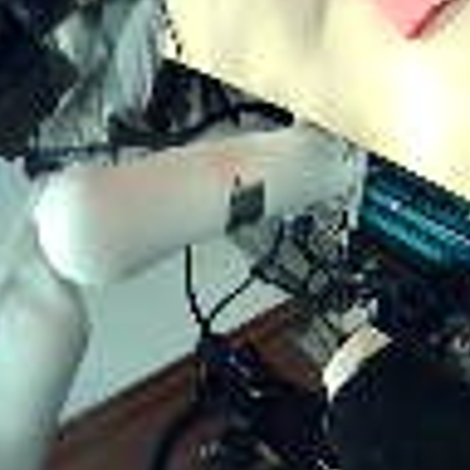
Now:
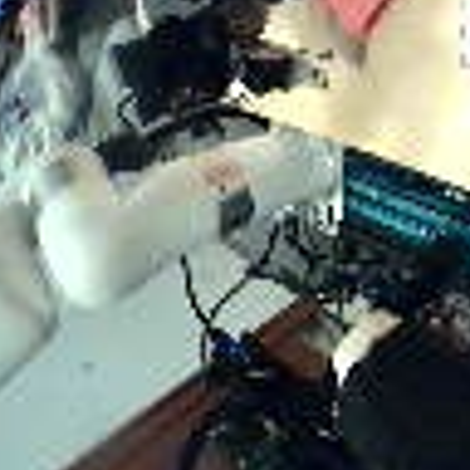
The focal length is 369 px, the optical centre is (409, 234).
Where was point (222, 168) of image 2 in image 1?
[238, 160]
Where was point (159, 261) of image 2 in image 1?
[162, 250]
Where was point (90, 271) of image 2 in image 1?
[91, 247]
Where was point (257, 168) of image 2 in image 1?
[273, 164]
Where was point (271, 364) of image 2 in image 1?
[271, 382]
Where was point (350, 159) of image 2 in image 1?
[374, 166]
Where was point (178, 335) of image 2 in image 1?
[167, 318]
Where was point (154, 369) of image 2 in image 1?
[138, 349]
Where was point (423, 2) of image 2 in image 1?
out of view
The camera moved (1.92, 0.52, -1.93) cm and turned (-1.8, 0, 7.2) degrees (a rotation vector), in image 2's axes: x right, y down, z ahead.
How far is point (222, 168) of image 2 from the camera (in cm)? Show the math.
Same point in image 1: (238, 160)
Lens distortion: too large to triangulate
Depth by eye ≈ 35.7 cm
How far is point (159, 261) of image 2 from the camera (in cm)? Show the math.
Same point in image 1: (162, 250)
Lens distortion: too large to triangulate
Depth by eye ≈ 30.4 cm
